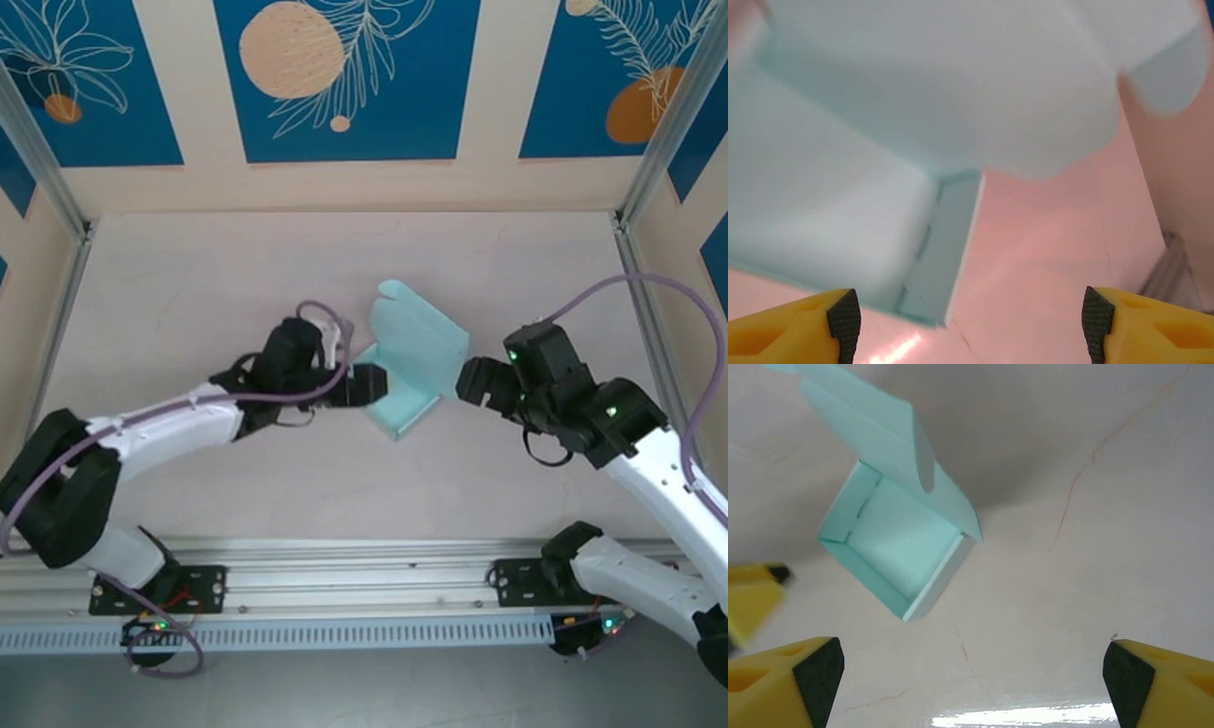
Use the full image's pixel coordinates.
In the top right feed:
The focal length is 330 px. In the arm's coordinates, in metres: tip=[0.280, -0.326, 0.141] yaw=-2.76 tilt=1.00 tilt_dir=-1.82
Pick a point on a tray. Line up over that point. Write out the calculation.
Tray: at (907, 106)
Going straight down, the gripper lands at: (822, 293)
Offset right in the picture ≈ 0.021 m
Offset up in the picture ≈ 0.105 m
Picture right, in the arm's axes = (cos(yaw), sin(yaw)) = (cos(-2.76), sin(-2.76)) = (-0.928, -0.372)
Picture up, in the arm's axes = (-sin(yaw), cos(yaw)) = (0.372, -0.928)
Move = offset right × picture right + offset up × picture up = 0.021 × (-0.928, -0.372) + 0.105 × (0.372, -0.928) = (0.020, -0.105) m
Target = tip + move = (0.280, -0.326) + (0.020, -0.105) = (0.300, -0.431) m
Distance to move = √(0.020² + (-0.105)²) = 0.107 m
Lined up before the move (within 0.02 m)? 0.107 ≥ 0.02, so no
